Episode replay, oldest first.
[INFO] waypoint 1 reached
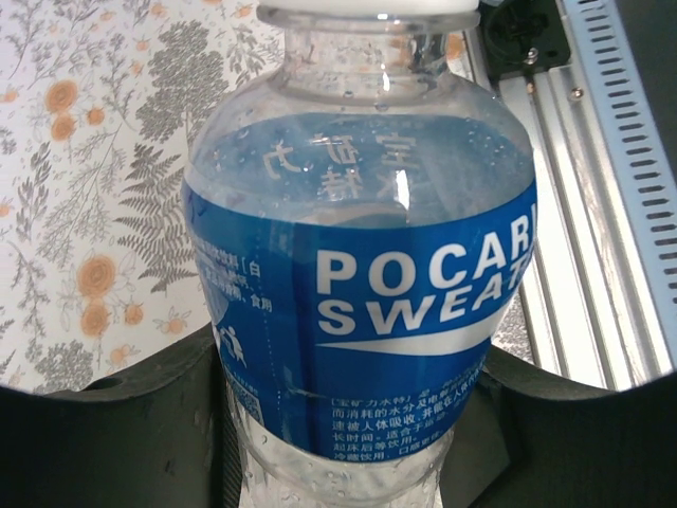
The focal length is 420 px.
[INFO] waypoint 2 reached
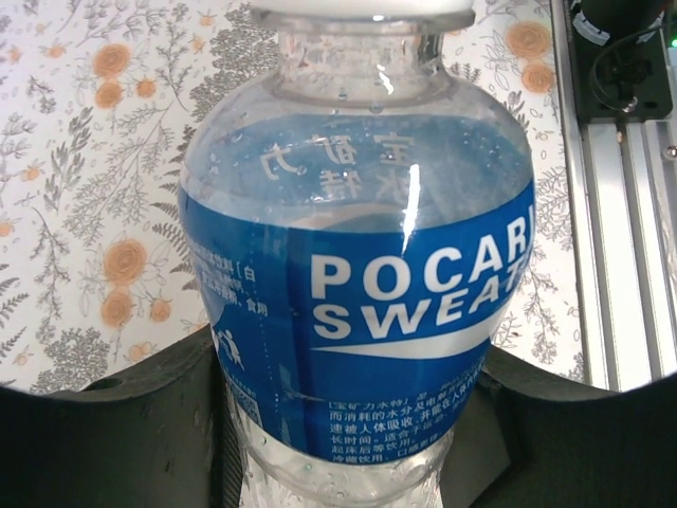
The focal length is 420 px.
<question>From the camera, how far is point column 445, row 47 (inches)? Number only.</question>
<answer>14.9</answer>
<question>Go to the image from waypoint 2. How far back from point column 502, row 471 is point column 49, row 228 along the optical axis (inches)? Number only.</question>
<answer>12.0</answer>
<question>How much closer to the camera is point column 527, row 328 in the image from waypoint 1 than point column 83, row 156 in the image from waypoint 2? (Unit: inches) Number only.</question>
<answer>3.0</answer>
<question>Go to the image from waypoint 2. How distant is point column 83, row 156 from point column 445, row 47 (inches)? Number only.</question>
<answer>14.0</answer>
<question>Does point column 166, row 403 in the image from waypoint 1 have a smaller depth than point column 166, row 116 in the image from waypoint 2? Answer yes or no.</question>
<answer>yes</answer>
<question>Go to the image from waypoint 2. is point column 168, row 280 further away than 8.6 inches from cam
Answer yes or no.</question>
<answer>yes</answer>
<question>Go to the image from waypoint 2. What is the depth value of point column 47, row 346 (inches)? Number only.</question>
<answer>13.7</answer>
